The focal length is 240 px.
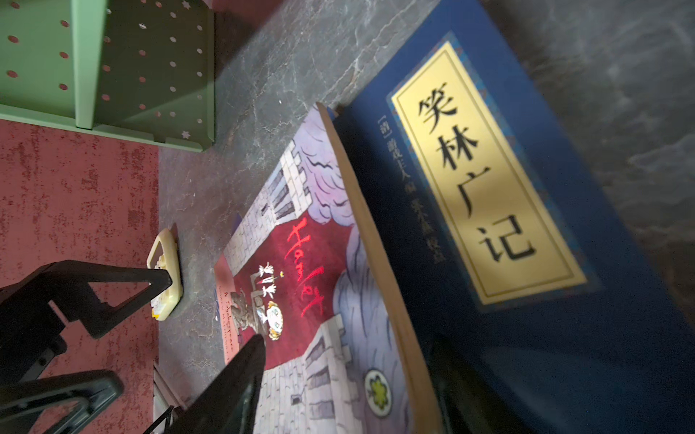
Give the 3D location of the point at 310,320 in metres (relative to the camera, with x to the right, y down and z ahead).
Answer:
(-0.015, 0.048, 0.116)

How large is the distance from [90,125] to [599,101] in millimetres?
369

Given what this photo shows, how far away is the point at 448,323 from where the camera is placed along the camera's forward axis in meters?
0.097

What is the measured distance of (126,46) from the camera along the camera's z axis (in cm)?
26.8

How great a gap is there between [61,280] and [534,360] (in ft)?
0.982

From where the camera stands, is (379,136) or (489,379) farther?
(379,136)

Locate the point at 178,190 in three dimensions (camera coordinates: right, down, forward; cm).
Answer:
(-30.1, -3.7, 44.4)

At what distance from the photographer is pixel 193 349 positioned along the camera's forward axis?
372 mm

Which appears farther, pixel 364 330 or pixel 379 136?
pixel 379 136

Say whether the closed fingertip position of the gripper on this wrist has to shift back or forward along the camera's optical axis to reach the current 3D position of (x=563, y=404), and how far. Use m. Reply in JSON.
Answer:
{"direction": "back", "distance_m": 0.022}

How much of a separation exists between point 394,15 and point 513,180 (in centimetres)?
11.6

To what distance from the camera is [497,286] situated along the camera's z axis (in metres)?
0.085

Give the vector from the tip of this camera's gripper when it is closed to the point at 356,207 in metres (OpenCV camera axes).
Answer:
(0.005, -0.053, 0.000)

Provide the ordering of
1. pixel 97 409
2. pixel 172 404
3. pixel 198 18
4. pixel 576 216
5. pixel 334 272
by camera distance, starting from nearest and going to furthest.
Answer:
pixel 576 216, pixel 334 272, pixel 97 409, pixel 198 18, pixel 172 404

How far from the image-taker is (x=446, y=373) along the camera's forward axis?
8.1cm

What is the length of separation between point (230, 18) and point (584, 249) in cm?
38.6

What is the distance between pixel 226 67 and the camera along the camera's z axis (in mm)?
303

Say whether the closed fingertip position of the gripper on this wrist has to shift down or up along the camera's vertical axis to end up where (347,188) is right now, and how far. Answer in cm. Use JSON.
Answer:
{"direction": "up", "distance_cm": 6.0}

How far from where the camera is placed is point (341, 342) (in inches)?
3.79

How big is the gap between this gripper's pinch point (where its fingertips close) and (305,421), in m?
0.043

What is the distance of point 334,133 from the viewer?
0.369 feet

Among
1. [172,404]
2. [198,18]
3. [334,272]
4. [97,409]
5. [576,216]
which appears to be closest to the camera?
[576,216]

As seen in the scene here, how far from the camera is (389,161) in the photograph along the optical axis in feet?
0.384

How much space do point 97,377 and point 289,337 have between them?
97 mm

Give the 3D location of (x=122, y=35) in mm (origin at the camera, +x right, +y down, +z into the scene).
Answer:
(-241, -180, 265)

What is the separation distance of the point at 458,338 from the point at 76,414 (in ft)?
0.615

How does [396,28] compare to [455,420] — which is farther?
[396,28]
